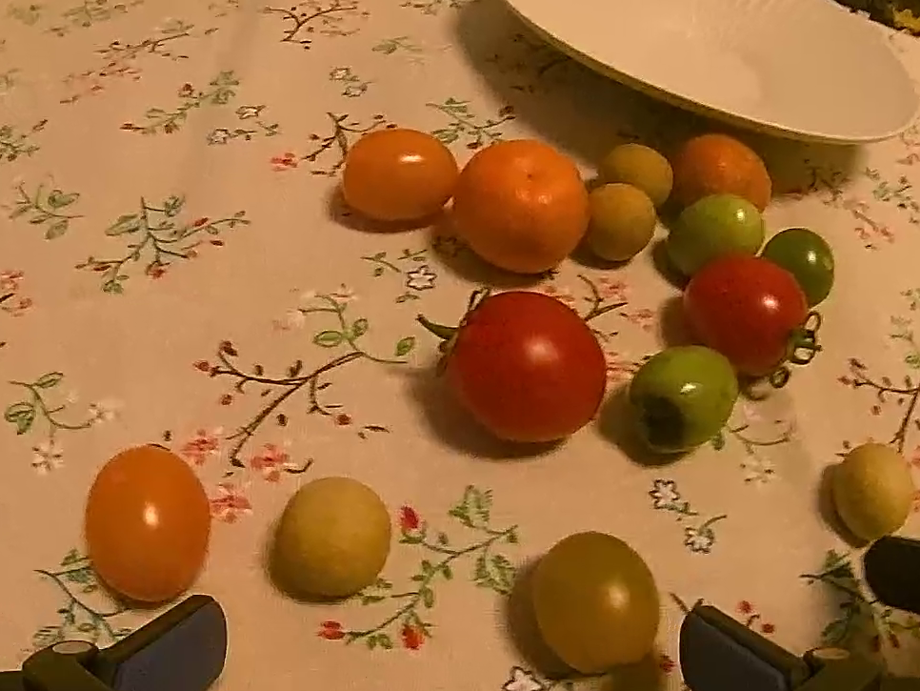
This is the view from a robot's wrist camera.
If a box is put right beside the red tomato at x=528, y=367 on its left-hand side in the picture, is it horizontally closer to the green tomato at x=682, y=398 than the red tomato at x=528, y=367 is?
a. yes b. no
b

Suppose the red tomato at x=528, y=367 and the green tomato at x=682, y=398 trade spots. Would the red tomato at x=528, y=367 then be the one farther left in the image?
a. yes b. no
b

